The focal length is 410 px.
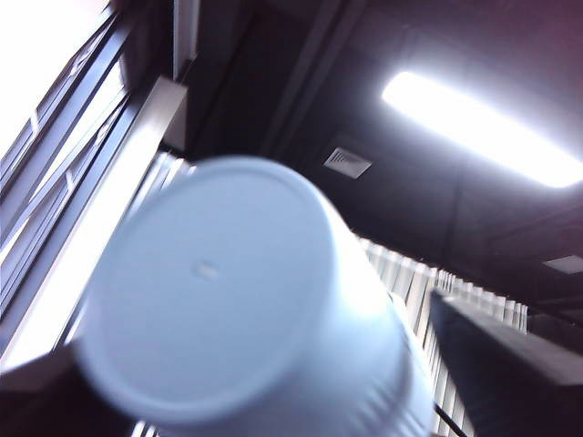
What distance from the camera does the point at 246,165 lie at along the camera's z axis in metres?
0.09

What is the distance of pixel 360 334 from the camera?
7.9 centimetres

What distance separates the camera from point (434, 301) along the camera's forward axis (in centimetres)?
11.9

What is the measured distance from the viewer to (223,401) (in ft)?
0.21

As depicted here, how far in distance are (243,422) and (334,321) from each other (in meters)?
0.02

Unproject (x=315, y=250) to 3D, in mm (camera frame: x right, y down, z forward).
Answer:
(3, 6, 74)

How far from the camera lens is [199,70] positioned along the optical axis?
2.59 metres

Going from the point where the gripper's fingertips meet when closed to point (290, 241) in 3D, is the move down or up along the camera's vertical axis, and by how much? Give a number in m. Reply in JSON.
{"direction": "up", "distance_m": 0.023}

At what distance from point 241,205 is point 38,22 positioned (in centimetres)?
126.2

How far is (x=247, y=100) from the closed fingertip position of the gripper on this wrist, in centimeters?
286.2

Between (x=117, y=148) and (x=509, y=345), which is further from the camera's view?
(x=117, y=148)

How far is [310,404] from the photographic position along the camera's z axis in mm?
71

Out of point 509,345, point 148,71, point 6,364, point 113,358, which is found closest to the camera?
point 113,358

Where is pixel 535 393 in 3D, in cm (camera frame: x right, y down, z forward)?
(4.4, 3.3, 7.8)

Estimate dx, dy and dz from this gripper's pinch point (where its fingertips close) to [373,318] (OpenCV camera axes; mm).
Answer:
(15, -7, -49)

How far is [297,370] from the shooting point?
0.07 metres

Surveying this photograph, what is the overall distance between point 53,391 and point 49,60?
1.39m

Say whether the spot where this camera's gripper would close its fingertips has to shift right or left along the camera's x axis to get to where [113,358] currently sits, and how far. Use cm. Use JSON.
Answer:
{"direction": "left", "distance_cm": 3.2}

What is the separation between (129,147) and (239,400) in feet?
8.41

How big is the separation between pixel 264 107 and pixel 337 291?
289.0 cm

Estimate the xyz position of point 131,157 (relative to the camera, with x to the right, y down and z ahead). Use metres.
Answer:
(-0.962, -0.353, 2.396)

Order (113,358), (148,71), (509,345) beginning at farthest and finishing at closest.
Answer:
(148,71), (509,345), (113,358)

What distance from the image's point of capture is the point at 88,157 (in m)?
2.38

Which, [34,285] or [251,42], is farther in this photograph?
[251,42]

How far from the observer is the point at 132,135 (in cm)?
241.0

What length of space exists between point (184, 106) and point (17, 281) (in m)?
1.37

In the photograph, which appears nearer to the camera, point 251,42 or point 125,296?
point 125,296
